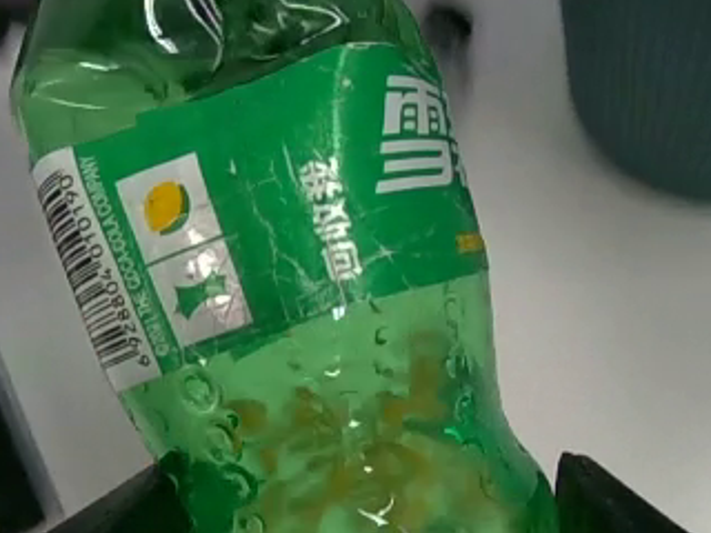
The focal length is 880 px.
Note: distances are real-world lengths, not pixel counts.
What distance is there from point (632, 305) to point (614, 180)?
0.069m

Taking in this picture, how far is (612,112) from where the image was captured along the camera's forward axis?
41.2 centimetres

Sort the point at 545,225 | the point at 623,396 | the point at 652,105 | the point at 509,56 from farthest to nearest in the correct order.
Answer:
the point at 509,56
the point at 545,225
the point at 623,396
the point at 652,105

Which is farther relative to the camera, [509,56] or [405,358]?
[509,56]

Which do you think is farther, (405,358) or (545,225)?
(545,225)

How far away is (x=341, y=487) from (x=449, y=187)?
0.044 meters

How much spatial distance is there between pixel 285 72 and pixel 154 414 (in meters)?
0.050

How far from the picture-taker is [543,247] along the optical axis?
1.513ft

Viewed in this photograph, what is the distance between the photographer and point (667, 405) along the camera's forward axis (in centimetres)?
41.9

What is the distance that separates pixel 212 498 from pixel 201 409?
0.044 ft

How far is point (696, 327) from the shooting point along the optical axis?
1.411 feet

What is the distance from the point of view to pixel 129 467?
1.529 feet

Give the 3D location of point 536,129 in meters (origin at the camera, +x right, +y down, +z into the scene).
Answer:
(0.099, -0.074, 0.485)

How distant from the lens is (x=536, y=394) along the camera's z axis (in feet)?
1.426

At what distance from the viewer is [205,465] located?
122 mm

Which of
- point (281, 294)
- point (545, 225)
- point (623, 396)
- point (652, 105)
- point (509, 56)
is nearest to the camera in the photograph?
point (281, 294)

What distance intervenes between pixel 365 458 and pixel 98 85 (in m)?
0.061

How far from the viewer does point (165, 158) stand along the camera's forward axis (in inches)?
4.61

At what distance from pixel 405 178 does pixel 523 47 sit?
1.339 feet

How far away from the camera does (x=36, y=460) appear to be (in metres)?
0.478

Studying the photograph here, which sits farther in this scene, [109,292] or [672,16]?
[672,16]

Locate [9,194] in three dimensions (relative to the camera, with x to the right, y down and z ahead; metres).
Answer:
(-0.205, -0.042, 0.542)

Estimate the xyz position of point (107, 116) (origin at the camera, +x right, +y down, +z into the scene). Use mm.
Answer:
(-32, -19, 120)
